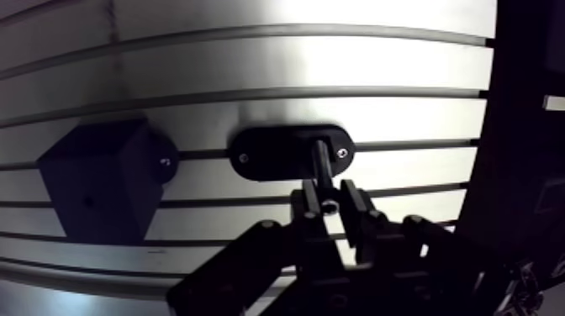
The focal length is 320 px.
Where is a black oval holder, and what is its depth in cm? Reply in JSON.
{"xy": [277, 155], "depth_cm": 26.0}
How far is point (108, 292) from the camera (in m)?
0.346
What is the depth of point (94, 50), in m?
0.231
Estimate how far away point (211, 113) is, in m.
0.257
